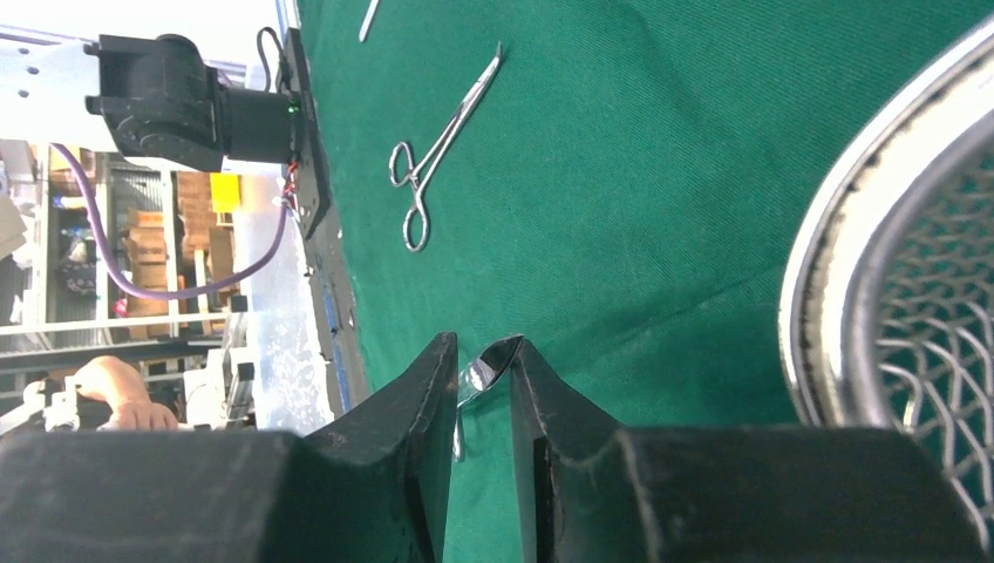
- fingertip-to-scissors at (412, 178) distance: 15.5 centimetres
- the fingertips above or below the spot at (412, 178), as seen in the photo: below
